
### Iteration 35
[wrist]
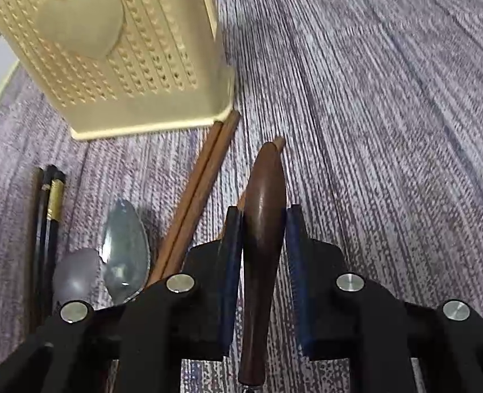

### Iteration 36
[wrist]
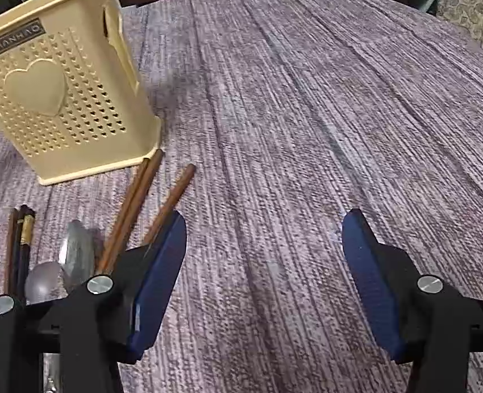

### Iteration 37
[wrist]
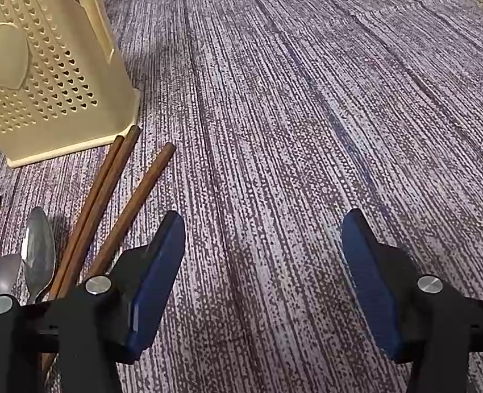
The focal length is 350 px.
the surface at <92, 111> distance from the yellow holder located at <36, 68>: 5.2 cm
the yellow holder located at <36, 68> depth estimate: 19.1 cm
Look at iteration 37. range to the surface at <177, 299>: 17.0 cm
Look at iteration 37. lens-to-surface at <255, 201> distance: 19.6 cm
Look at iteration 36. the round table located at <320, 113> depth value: 28.2 cm
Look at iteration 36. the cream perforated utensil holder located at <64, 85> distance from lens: 22.6 cm
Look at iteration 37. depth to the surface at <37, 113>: 22.1 cm
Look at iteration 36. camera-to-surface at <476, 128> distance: 22.8 cm
